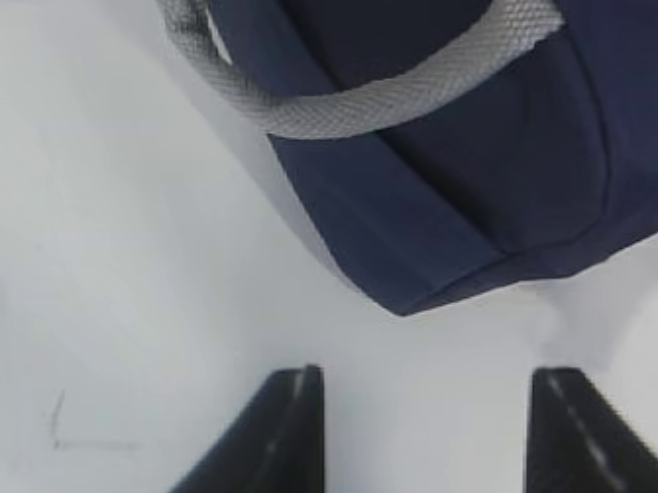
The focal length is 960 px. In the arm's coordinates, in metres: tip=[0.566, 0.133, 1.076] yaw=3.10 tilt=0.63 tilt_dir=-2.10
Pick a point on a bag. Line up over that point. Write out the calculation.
Bag: at (543, 4)
Going straight down, the gripper lands at: (185, 393)
Gap right in the picture ≈ 0.053 m
Gap up in the picture ≈ 0.093 m
Picture right, in the arm's axes = (cos(yaw), sin(yaw)) = (cos(3.10), sin(3.10)) = (-0.999, 0.042)
Picture up, in the arm's axes = (-sin(yaw), cos(yaw)) = (-0.042, -0.999)
Move = gap right * picture right + gap up * picture up = 0.053 * (-0.999, 0.042) + 0.093 * (-0.042, -0.999) = (-0.057, -0.091) m
Target = tip + move = (0.566, 0.133) + (-0.057, -0.091) = (0.509, 0.042) m
Distance to move = sqrt((-0.057)^2 + (-0.091)^2) = 0.107 m
Lined up already (within 0.02 m)? 0.107 >= 0.02, so no
